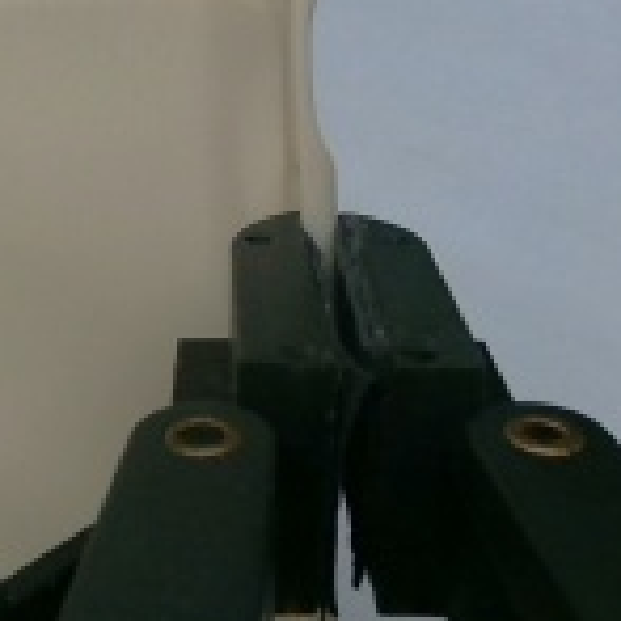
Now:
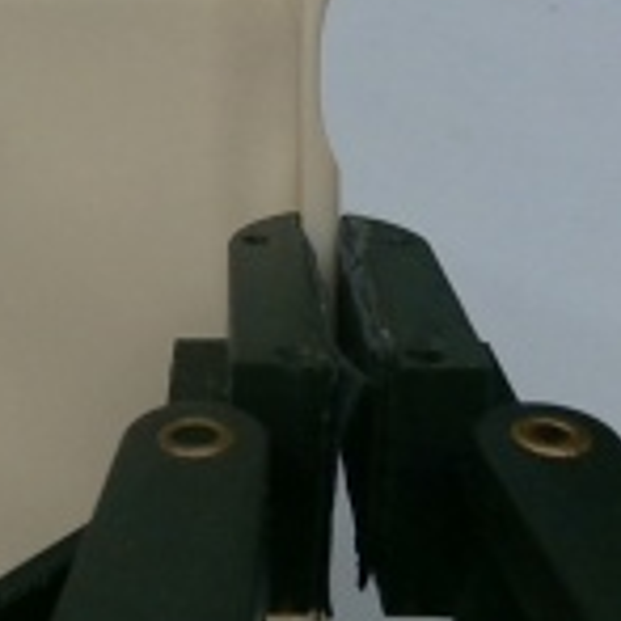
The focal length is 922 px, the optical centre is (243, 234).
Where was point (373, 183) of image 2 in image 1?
hidden
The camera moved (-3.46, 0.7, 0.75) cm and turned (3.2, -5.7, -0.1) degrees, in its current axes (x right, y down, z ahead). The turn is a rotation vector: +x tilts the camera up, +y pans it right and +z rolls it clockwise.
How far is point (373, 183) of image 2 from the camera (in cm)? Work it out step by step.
In image 1: hidden, so can't triangulate
Estimated depth ≈ 29.1 cm
